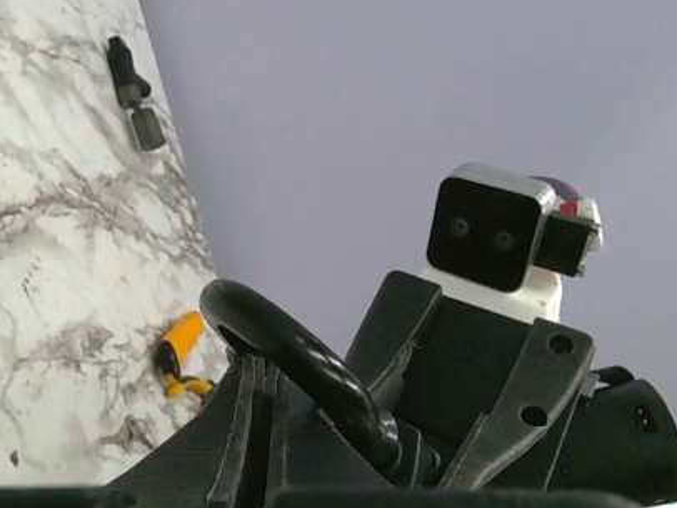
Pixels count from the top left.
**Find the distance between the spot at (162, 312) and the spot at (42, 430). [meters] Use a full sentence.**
Measured point to point, the spot at (162, 312) and the spot at (42, 430) are 0.240 m apart.

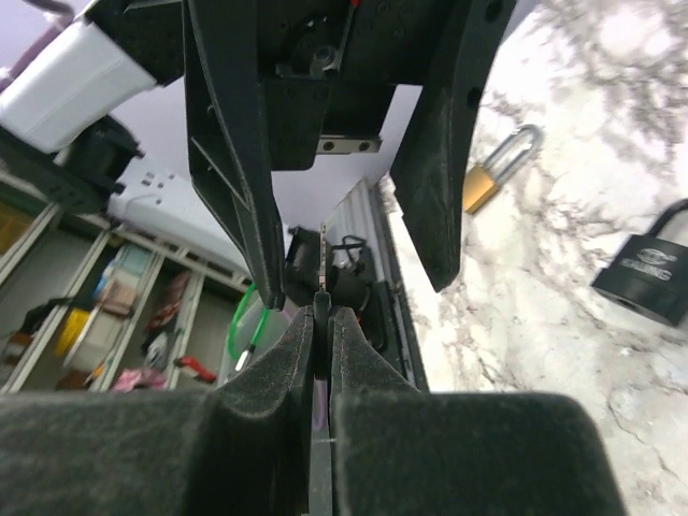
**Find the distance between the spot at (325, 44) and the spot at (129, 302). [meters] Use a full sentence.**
Measured point to point, the spot at (325, 44) and the spot at (129, 302) are 2.453 m apart.

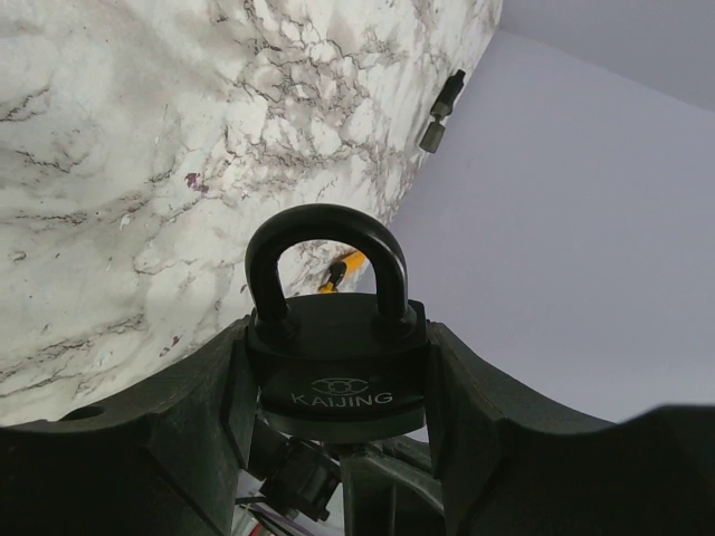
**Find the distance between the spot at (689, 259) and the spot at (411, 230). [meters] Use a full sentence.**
Measured point to point, the spot at (689, 259) and the spot at (411, 230) are 0.481 m apart.

